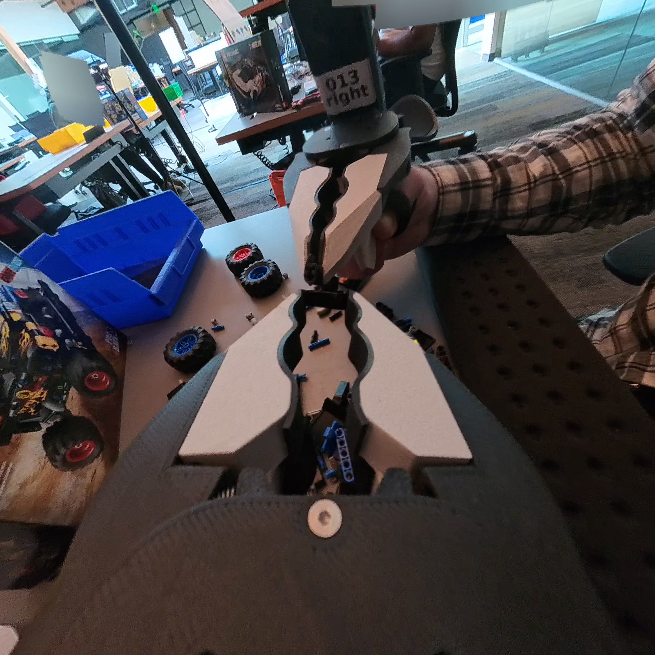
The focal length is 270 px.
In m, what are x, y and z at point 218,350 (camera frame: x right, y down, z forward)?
(-0.134, 0.029, 0.338)

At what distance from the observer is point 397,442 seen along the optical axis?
0.216ft

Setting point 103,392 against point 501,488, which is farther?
point 103,392

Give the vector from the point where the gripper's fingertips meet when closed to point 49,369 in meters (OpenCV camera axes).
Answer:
(-0.260, 0.055, 0.105)

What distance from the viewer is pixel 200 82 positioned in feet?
15.25

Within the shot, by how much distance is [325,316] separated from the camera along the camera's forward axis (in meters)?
0.33

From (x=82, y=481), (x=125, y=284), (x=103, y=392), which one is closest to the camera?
(x=82, y=481)

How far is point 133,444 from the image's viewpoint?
6.6 centimetres

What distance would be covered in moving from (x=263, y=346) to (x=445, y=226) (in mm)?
248

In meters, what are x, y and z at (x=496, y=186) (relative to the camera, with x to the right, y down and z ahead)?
(0.163, -0.136, 0.266)

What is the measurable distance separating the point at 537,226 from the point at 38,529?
502mm

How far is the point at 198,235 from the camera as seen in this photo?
0.48m

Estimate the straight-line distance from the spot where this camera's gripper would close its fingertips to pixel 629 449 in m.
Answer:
0.20

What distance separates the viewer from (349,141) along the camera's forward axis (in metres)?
0.20

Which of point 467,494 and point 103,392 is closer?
point 467,494

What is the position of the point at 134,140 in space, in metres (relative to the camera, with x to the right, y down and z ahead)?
(-1.687, -1.636, 2.407)

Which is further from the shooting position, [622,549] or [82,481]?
[82,481]

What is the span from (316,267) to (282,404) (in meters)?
0.09

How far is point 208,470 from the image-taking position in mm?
60

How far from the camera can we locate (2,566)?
0.19 m

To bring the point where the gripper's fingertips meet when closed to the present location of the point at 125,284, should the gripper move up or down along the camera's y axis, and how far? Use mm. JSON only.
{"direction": "up", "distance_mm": 39}

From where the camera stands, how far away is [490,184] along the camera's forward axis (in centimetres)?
26.1

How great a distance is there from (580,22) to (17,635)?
16.493 ft

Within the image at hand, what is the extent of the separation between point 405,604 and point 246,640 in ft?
0.07

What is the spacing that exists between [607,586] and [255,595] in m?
0.19

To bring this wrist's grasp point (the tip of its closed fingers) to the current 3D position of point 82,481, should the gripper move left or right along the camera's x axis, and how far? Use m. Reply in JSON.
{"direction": "left", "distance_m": 0.207}

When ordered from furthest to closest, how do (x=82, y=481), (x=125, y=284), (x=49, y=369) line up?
(x=125, y=284)
(x=49, y=369)
(x=82, y=481)
